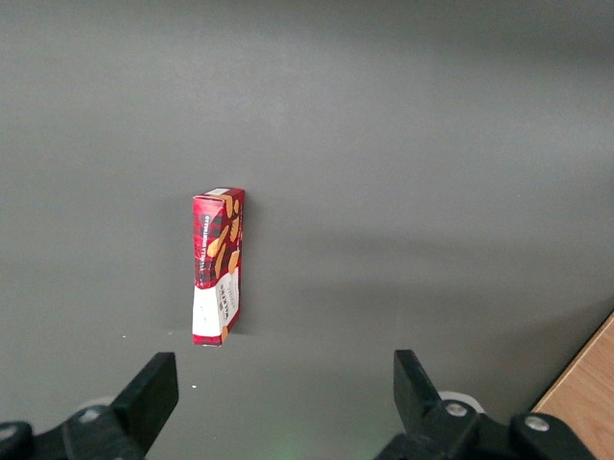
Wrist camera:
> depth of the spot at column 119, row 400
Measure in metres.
In this image, the depth of the spot at column 119, row 400 is roughly 0.107 m.
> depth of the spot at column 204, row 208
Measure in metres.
In this image, the depth of the spot at column 204, row 208 is roughly 0.443 m.
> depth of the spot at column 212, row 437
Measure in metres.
In this image, the depth of the spot at column 212, row 437 is roughly 0.650 m.
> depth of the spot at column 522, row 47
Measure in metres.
In this image, the depth of the spot at column 522, row 47 is roughly 0.485 m.
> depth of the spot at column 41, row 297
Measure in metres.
In this image, the depth of the spot at column 41, row 297 is roughly 0.578 m.
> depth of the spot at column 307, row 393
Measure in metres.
In this image, the depth of the spot at column 307, row 393 is roughly 0.624 m.
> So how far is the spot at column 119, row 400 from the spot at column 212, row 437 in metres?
The vector from the spot at column 119, row 400 to the spot at column 212, row 437 has a length of 0.635 m.
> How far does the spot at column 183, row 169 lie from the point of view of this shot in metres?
The scene depth at the spot at column 183, row 169 is 0.528 m.
